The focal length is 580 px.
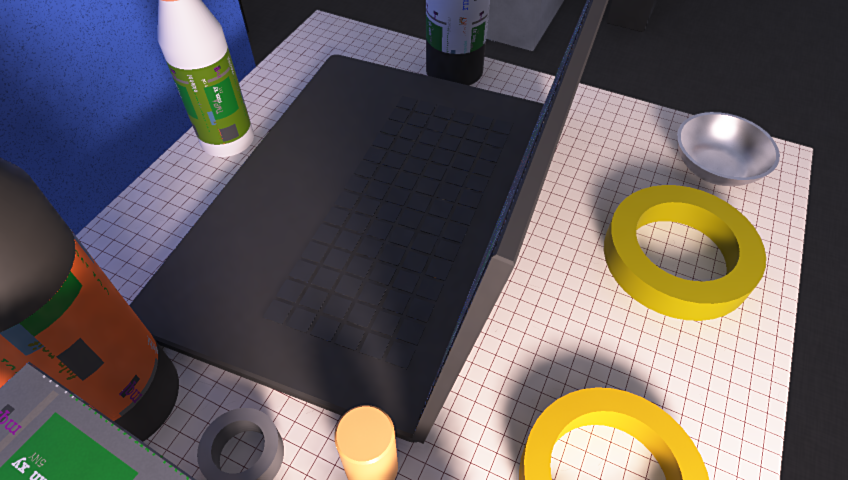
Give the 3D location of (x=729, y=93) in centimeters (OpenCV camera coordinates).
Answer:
(97.3, -46.7, 186.0)

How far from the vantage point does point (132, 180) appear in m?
0.69

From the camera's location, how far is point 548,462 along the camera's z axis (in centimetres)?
34.3

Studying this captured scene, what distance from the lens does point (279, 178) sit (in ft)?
1.64

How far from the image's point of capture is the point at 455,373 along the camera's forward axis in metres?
0.27

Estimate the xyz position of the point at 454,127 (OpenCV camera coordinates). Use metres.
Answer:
(0.028, -0.104, 0.538)

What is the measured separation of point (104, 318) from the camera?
303 millimetres

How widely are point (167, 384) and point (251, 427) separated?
0.202 feet

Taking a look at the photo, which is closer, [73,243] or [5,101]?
[73,243]

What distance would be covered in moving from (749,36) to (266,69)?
201.8 cm

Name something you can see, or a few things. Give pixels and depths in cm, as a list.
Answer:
- laptop (366, 237): 46.1 cm

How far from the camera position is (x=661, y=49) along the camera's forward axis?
200.4 centimetres

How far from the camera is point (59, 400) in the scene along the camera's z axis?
204 mm

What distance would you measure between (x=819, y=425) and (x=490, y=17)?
148.8cm

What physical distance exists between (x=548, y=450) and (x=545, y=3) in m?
1.83

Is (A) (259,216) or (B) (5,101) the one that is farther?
(B) (5,101)

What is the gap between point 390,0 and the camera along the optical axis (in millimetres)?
2191

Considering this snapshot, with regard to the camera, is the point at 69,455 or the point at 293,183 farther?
the point at 293,183
